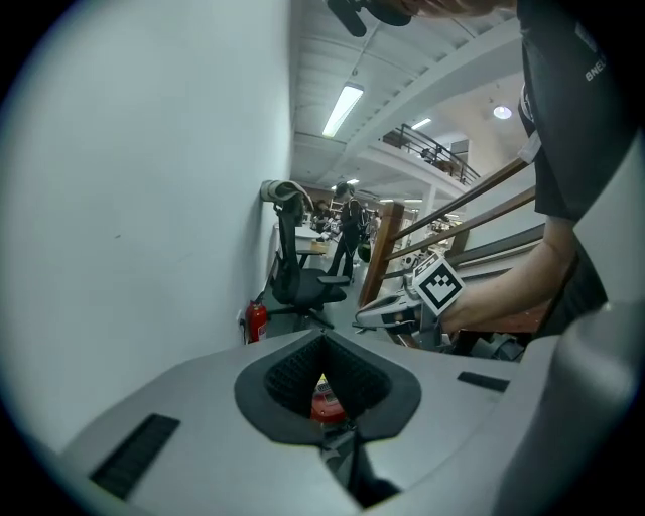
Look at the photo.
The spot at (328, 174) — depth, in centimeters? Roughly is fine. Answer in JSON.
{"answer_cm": 484}
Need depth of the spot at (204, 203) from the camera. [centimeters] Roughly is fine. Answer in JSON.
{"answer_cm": 37}
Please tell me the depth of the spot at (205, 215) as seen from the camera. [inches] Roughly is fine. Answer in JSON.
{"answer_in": 15}
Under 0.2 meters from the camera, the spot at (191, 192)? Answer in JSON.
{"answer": false}
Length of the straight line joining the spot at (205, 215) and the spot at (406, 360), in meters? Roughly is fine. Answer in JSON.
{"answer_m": 0.54}
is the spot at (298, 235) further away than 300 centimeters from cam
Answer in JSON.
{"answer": false}
